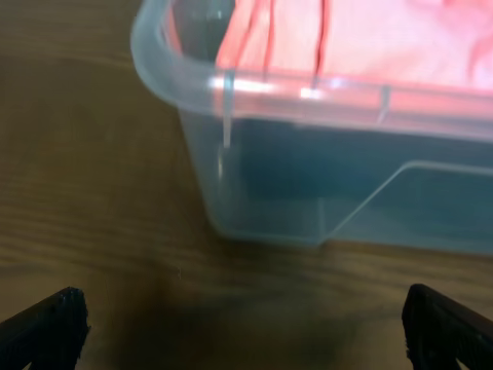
Q1. Could you work out the full three-part move from my fingertips to the pink garment near (420, 41)? In inches, please. Just the number. Positive means left and up and forward.
A1. [-2.9, 2.6, 2.8]

Q2. tcp to the container near (281, 185) along the approach axis, how far
In inches, please. Just the number.
A2. 2.5

Q3. What lateral offset do the fingertips have to make up to be aligned with the container near (281, 185)? In inches, please. Just the number. Use signs: + is left.
A3. -0.8

